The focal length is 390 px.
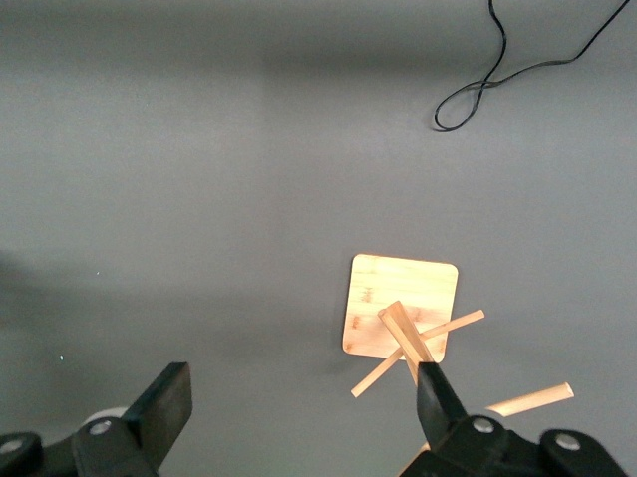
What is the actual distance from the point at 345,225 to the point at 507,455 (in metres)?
0.50

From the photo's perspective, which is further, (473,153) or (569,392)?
(473,153)

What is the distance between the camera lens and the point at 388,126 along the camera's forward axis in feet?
1.85

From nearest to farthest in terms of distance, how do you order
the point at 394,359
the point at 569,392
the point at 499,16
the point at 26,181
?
the point at 569,392 < the point at 394,359 < the point at 499,16 < the point at 26,181

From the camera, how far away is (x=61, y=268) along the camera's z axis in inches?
24.11

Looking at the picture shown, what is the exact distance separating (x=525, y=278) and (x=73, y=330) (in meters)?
0.73

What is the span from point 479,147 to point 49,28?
65.3 centimetres

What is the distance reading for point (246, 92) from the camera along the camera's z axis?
1.853 feet

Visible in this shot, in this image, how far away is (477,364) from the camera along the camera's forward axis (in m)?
0.61

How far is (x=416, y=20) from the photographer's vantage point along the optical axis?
0.54m

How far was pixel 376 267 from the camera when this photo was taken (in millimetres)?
585

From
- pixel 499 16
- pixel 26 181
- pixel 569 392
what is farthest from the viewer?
pixel 26 181

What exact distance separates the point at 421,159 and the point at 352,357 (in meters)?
0.33

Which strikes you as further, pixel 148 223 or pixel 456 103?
pixel 148 223

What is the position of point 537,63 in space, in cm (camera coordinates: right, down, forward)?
(31.4, -25.2, 54.6)

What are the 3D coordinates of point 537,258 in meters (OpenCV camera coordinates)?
(0.337, 0.031, 0.585)

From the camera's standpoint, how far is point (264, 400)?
0.63 metres

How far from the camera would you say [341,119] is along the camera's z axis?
56.6 centimetres

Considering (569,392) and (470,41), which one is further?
(470,41)

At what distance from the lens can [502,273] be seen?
0.59 metres

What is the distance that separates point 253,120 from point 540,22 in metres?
0.43

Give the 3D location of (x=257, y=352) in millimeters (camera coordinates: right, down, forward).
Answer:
(-98, 183, 621)

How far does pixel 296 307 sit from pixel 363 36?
16.30 inches
